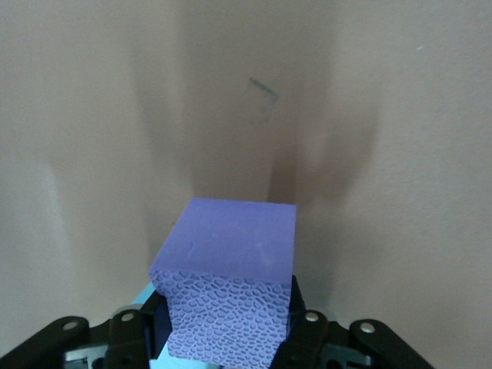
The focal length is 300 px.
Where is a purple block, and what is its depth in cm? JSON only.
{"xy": [221, 269], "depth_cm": 12.0}
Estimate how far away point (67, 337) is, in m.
0.10
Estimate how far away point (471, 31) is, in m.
0.14
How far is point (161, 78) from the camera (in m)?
0.19
